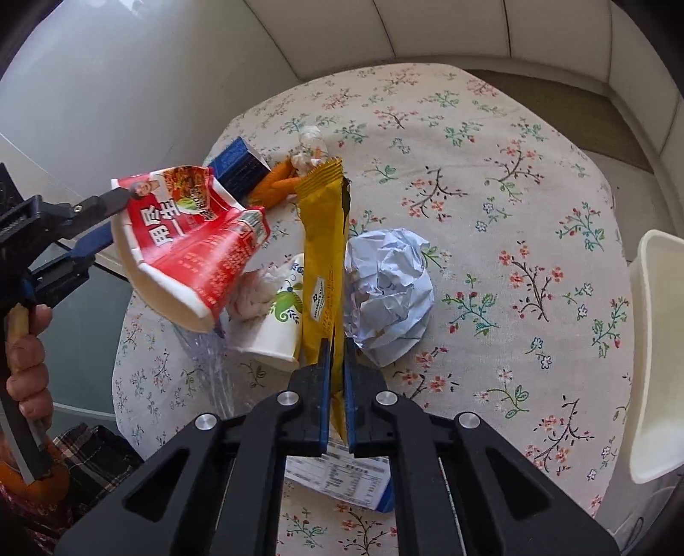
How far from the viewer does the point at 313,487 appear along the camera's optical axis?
5.57 inches

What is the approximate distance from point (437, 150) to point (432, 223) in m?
0.083

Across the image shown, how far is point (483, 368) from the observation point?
0.147 meters

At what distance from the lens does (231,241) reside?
0.164 meters

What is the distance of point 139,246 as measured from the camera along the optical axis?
13.4 centimetres

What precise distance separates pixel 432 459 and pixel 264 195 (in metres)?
0.273

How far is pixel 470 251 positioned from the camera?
0.177 m

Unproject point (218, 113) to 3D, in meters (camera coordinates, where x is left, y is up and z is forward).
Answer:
(0.331, 0.476, 0.572)

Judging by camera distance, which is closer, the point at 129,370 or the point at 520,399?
the point at 520,399

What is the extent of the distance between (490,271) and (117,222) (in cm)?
26.2

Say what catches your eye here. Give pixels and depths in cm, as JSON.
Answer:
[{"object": "crumpled paper", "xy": [389, 294], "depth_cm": 13.2}]

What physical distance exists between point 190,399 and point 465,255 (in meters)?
0.298

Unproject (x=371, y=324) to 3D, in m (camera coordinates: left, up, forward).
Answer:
(-0.018, -0.022, 0.135)

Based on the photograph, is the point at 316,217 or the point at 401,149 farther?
the point at 401,149

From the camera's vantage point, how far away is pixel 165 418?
0.788ft

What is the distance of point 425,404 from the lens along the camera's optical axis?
0.507ft

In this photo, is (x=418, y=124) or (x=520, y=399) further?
(x=418, y=124)

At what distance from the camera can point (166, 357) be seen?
272 mm
